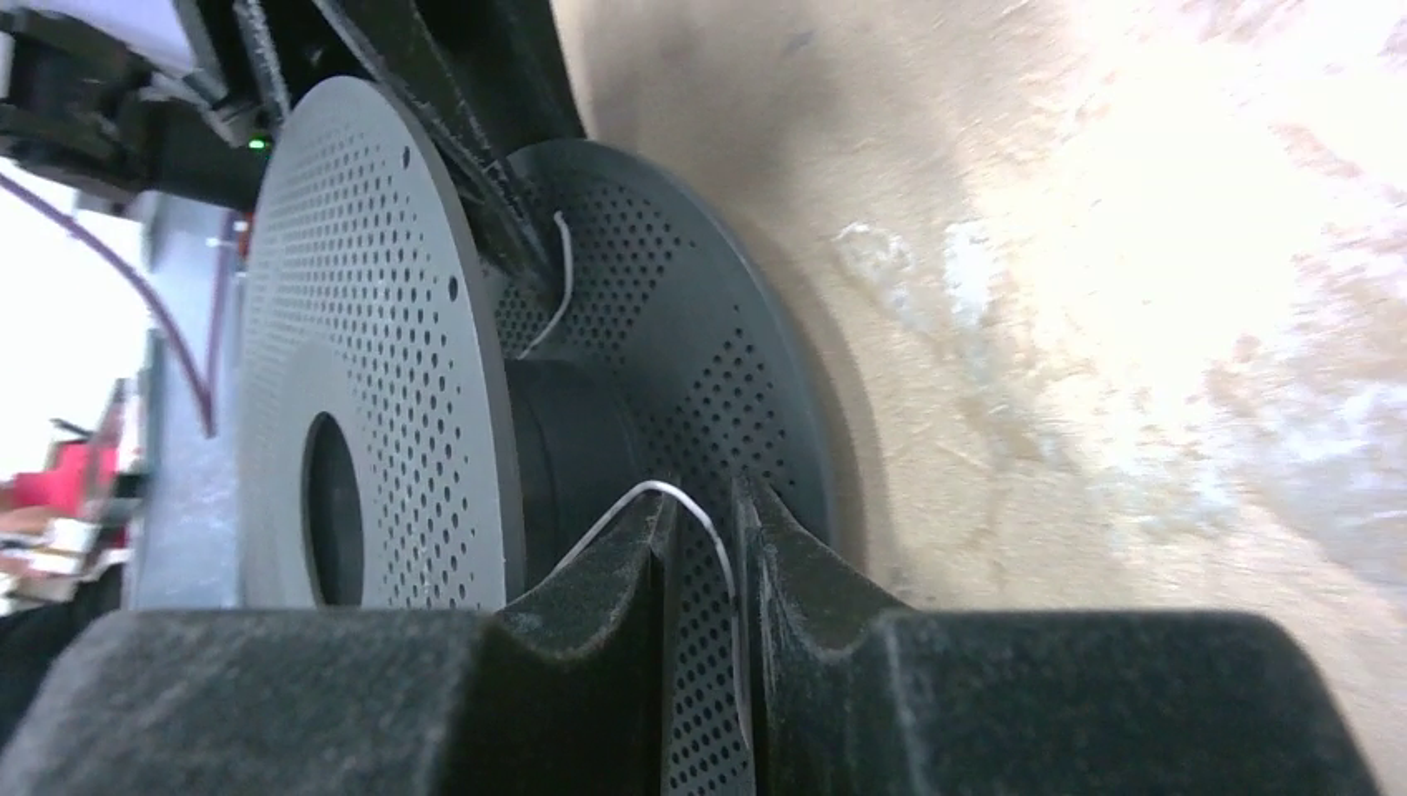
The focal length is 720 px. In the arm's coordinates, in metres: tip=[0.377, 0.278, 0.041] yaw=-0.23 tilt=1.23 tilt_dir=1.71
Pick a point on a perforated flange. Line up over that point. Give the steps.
Perforated flange: pixel (369, 314)
Going straight down, the gripper lands at: (709, 483)
Error right in the image ≈ -0.042 m
Error up in the image ≈ 0.033 m
Image right, in the arm's axes = (cos(yaw), sin(yaw)) = (cos(-0.23), sin(-0.23)) = (0.974, -0.228)
Image up, in the arm's axes = (-sin(yaw), cos(yaw)) = (0.228, 0.974)
Move = error right × image right + error up × image up = -0.042 × (0.974, -0.228) + 0.033 × (0.228, 0.974) = (-0.033, 0.042) m
Target = tip + move = (0.377, 0.278) + (-0.033, 0.042) = (0.344, 0.320) m
Distance to move = √((-0.033)² + 0.042²) = 0.053 m
Lined up before moving (within 0.02 m)? 0.053 ≥ 0.02, so no
